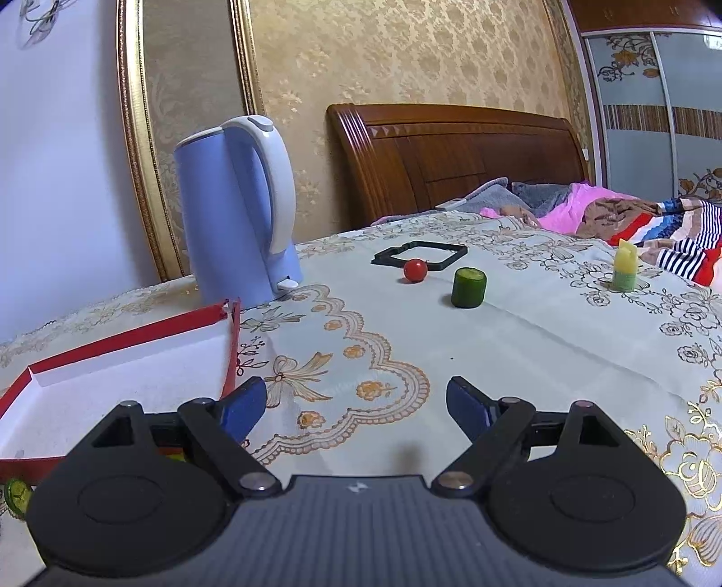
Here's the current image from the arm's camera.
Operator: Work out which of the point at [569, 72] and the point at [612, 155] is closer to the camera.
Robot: the point at [569, 72]
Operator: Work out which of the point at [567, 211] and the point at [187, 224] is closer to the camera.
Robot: the point at [187, 224]
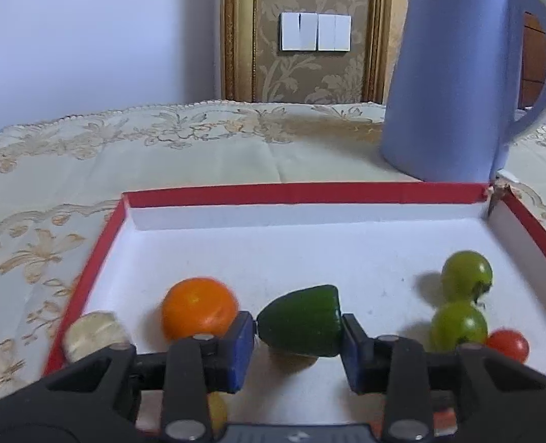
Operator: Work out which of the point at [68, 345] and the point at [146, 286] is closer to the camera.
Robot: the point at [68, 345]
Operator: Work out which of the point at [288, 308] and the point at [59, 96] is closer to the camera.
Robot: the point at [288, 308]
